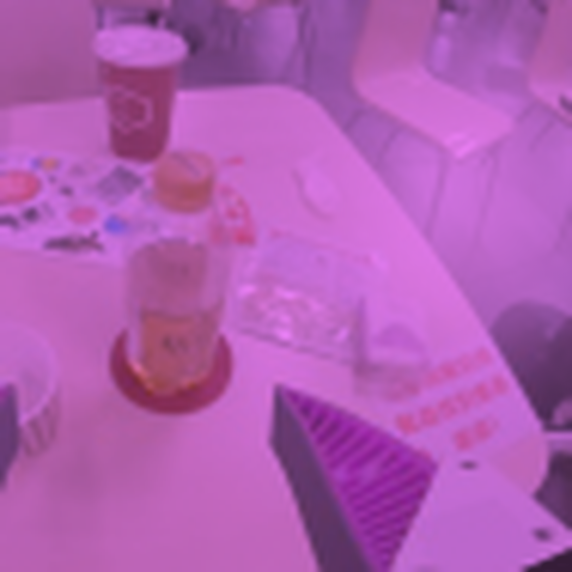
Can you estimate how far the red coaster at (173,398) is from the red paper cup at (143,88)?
28.9 cm.
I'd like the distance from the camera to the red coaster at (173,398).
36.3 cm.
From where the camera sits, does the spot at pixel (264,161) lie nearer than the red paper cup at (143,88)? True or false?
False.
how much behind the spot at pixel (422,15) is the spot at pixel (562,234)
57.7 cm.
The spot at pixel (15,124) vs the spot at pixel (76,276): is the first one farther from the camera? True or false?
True.
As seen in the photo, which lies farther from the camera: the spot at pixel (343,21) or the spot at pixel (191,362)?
The spot at pixel (343,21).
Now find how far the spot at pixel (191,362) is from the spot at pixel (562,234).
209.5 cm.
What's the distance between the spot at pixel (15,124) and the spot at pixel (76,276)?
26.0 cm.
